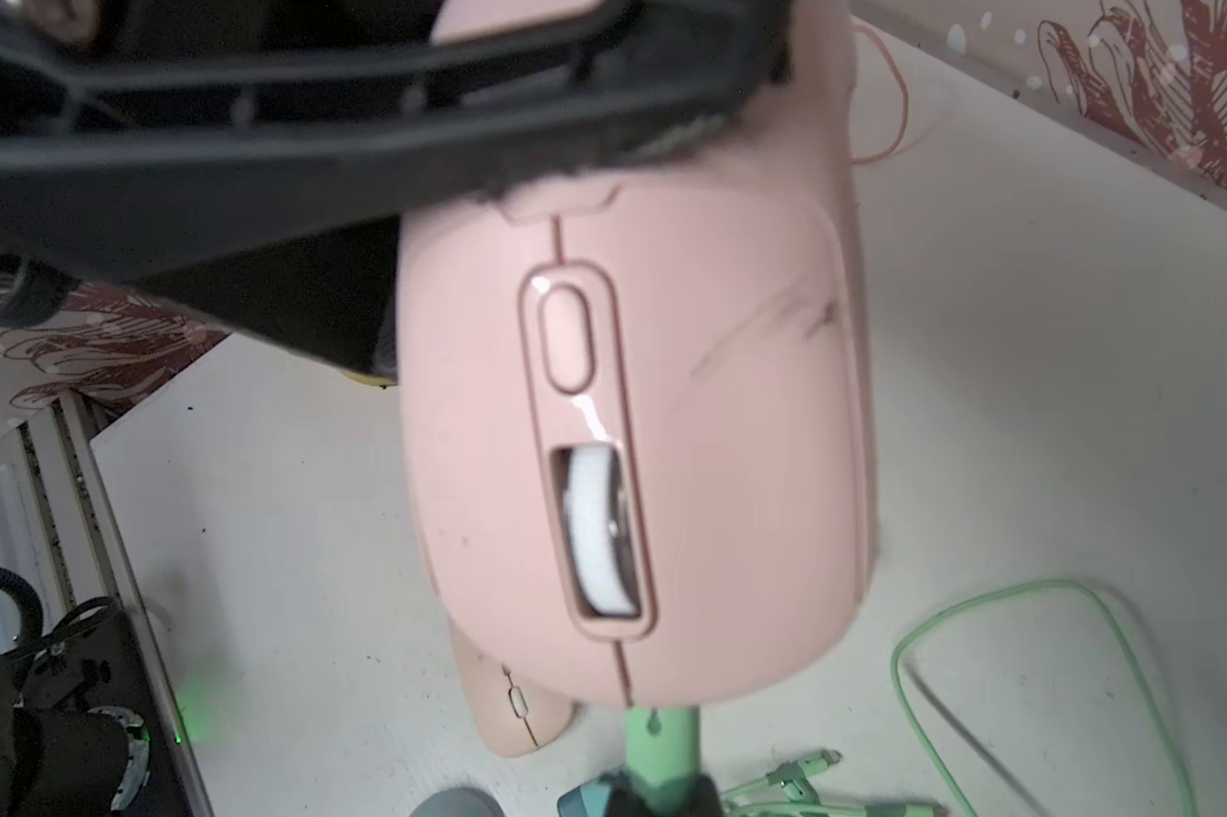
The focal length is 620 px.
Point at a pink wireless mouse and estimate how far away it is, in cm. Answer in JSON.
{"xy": [639, 424], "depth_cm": 6.2}
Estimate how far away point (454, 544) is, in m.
0.072
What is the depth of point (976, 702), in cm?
31.4
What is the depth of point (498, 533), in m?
0.069
